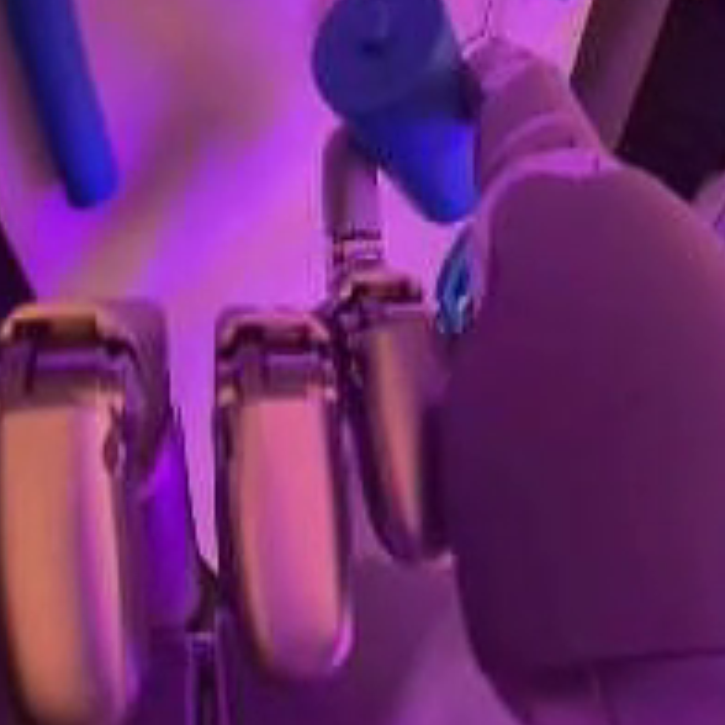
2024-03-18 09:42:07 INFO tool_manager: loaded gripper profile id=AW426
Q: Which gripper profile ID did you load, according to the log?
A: AW426
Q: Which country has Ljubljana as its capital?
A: Slovenia
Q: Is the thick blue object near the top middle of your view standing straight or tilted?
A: It is tilted.
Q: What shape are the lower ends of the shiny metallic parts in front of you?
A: Rounded
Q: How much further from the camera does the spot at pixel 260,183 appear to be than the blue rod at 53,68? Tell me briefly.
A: Roughly 8.4 centimeters.
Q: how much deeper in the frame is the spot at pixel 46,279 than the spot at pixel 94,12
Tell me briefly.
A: Estimated 2.8 centimeters.
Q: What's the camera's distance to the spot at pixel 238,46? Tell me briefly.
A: Depth: 13.1 centimeters.
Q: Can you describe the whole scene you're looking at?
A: Everything is bathed in purple and pink light. Several shiny metallic parts, which look like fingers, are in the lower left and middle, with a big smooth purple shape on the right. Two blue objects are near the top, over a pale surface.
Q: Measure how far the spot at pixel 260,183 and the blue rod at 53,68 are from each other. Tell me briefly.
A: roughly 8.9 centimeters
